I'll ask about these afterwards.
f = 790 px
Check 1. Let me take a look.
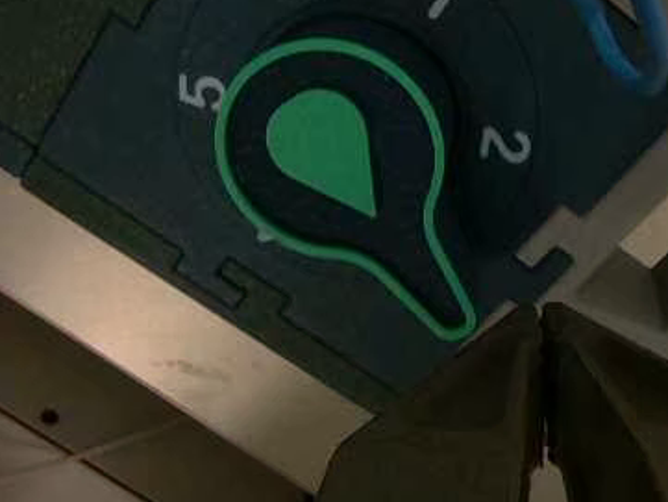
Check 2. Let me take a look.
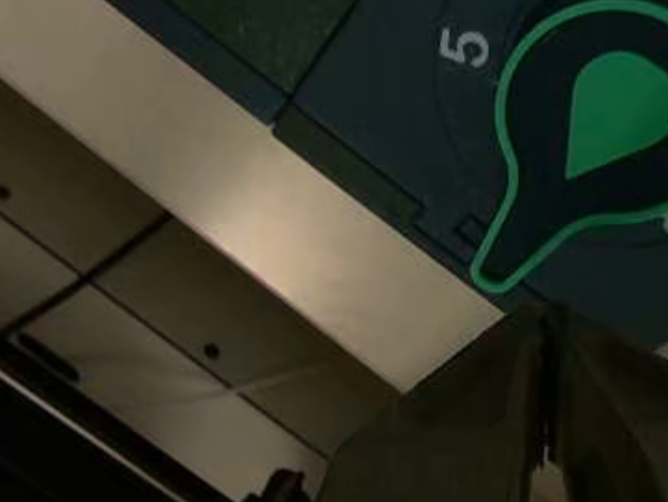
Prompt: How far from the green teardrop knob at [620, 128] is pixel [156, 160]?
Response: 21.7 cm.

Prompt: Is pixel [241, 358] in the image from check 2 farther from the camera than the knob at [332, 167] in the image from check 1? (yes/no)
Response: Yes.

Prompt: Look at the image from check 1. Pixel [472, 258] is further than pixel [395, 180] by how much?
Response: 2.6 cm.

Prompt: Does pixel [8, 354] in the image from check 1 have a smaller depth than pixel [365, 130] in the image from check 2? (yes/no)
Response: No.

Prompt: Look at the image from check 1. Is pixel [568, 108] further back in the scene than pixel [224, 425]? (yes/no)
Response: No.

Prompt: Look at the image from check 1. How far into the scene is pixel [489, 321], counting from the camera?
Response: 17.6 cm.

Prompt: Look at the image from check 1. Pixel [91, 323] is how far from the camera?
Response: 32.4 cm.

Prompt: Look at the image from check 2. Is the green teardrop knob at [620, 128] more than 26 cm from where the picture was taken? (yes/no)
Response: No.

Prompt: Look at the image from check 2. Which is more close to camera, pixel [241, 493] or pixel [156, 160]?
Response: Pixel [156, 160].

